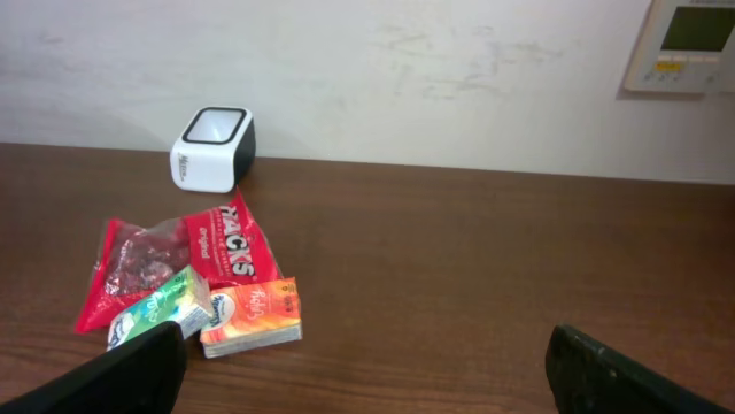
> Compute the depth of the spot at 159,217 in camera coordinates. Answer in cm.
Close to 46.1 cm.
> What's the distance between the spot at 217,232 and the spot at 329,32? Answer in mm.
My estimate is 352 mm.
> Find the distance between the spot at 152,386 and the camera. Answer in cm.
Roughly 8.1 cm.
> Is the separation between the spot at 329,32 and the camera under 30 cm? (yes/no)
No
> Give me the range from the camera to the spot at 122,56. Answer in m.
Close to 0.585 m.
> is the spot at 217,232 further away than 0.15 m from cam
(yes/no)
Yes
